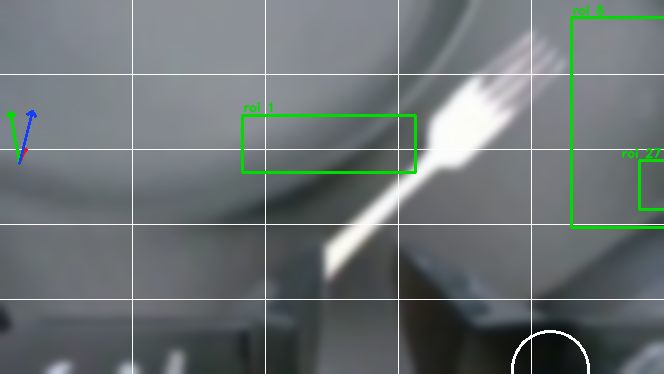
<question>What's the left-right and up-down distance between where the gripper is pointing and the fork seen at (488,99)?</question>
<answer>right: 5.9 centimetres, up: 4.1 centimetres</answer>
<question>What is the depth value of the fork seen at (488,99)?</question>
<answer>14.8 centimetres</answer>
